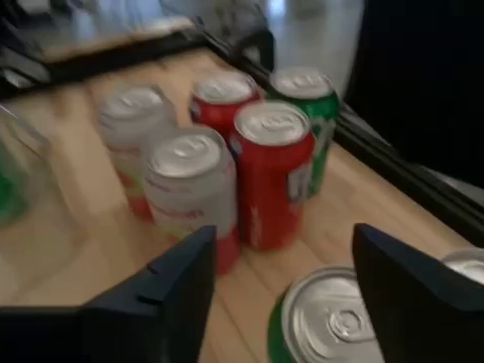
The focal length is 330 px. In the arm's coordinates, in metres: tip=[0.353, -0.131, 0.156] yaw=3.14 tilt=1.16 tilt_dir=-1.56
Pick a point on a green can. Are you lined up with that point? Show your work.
Green can: at (326, 318)
Going straight down, the gripper lands at: (274, 304)
Offset right in the picture ≈ 0.021 m
Offset up in the picture ≈ -0.008 m
Picture right, in the arm's axes = (cos(yaw), sin(yaw)) = (cos(3.14), sin(3.14)) = (-1.000, 0.002)
Picture up, in the arm's axes = (-sin(yaw), cos(yaw)) = (-0.002, -1.000)
Move = offset right × picture right + offset up × picture up = 0.021 × (-1.000, 0.002) + (-0.008) × (-0.002, -1.000) = (-0.021, 0.008) m
Goal = tip + move = (0.353, -0.131) + (-0.021, 0.008) = (0.332, -0.123) m
Distance to move = √((-0.021)² + 0.008²) = 0.022 m
Lined up (within 0.02 m)? 0.022 ≥ 0.02, so no
